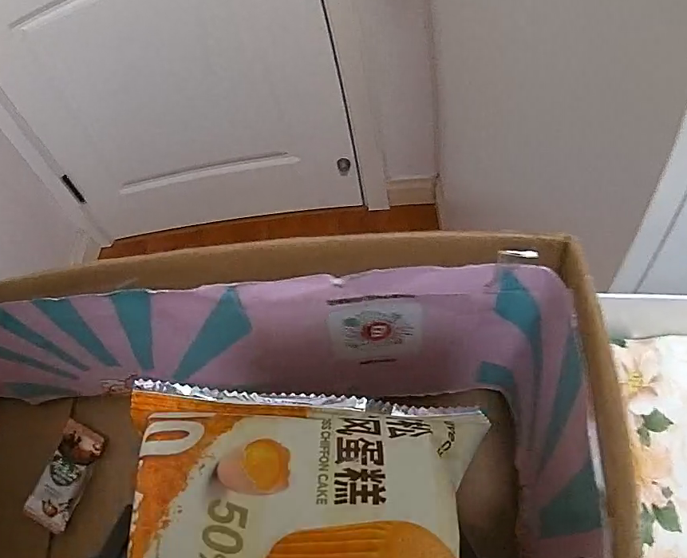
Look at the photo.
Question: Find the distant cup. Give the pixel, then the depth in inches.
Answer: I can't answer that: there isn't a distant cup in the photo.

Question: How far is the box at pixel (587, 342) away from the spot at (542, 68)?
Answer: 11.0 inches.

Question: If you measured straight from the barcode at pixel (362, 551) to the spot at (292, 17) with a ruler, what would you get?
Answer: I'd need a view that shows the barcode, and this one doesn't.

